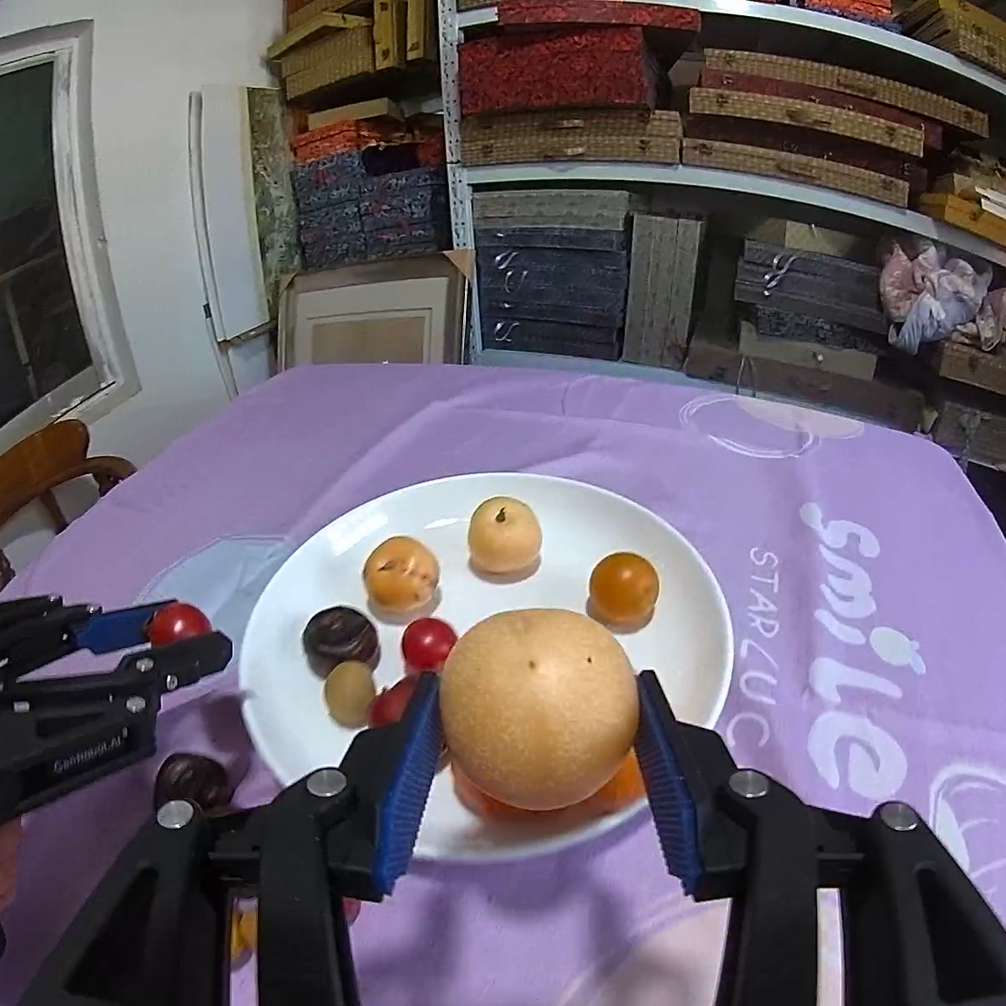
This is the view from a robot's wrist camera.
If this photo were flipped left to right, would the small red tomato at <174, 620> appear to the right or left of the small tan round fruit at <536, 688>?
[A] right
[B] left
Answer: A
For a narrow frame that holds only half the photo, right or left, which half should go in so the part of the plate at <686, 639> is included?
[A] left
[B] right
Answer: B
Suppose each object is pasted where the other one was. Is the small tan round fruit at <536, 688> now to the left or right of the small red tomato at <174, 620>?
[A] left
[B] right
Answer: A
